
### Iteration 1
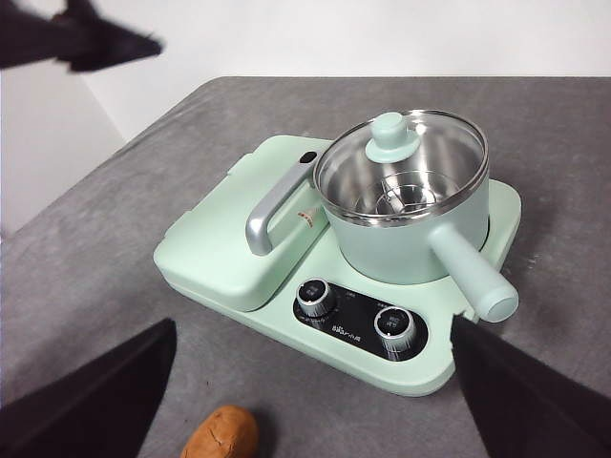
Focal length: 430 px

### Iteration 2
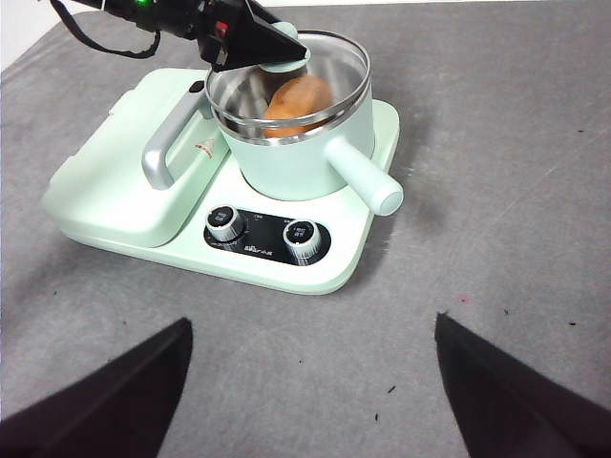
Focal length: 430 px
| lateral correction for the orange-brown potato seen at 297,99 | left |
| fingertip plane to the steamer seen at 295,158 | 279 millimetres |
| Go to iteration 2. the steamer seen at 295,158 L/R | left |
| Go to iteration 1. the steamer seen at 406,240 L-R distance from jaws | right: 77 millimetres |
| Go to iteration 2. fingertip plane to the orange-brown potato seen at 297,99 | 319 millimetres |
